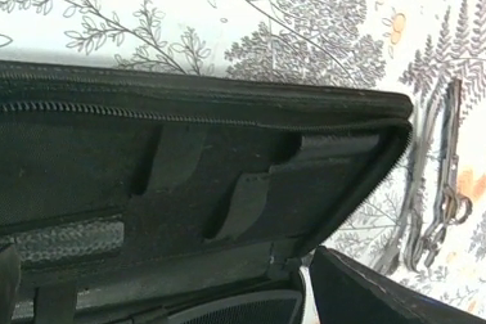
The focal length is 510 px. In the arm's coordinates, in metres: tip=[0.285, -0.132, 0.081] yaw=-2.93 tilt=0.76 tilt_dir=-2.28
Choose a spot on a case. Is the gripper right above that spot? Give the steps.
Case: at (161, 202)
Where the gripper would land: (99, 209)
Gap right in the image ≈ 0.027 m
Gap up in the image ≈ -0.005 m
Image right, in the arm's axes = (cos(yaw), sin(yaw)) = (cos(-2.93), sin(-2.93)) = (-0.978, -0.210)
Image up, in the arm's axes = (-sin(yaw), cos(yaw)) = (0.210, -0.978)
Move = gap right × image right + gap up × image up = 0.027 × (-0.978, -0.210) + (-0.005) × (0.210, -0.978) = (-0.027, -0.001) m
New position = tip + move = (0.285, -0.132) + (-0.027, -0.001) = (0.258, -0.133) m
Distance to move = √((-0.027)² + (-0.001)²) = 0.027 m
Lined up (within 0.02 m)? 0.027 ≥ 0.02, so no
